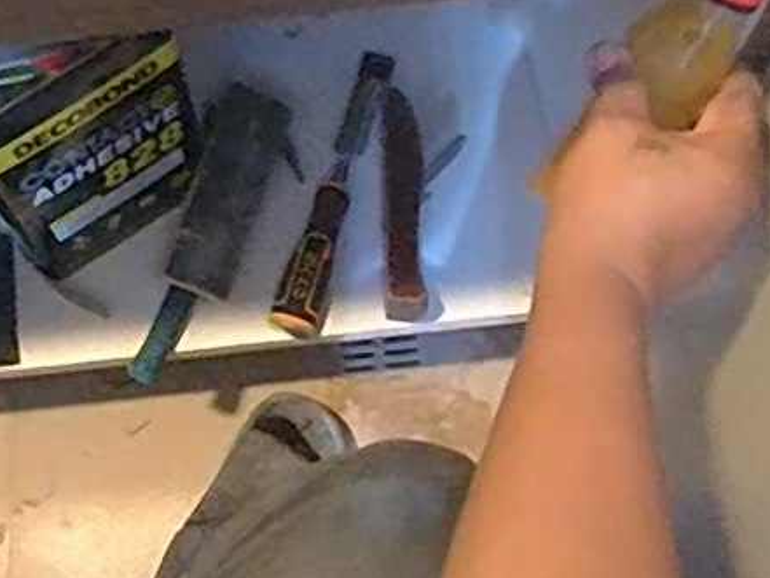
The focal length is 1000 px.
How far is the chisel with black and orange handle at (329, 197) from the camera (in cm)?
85.2
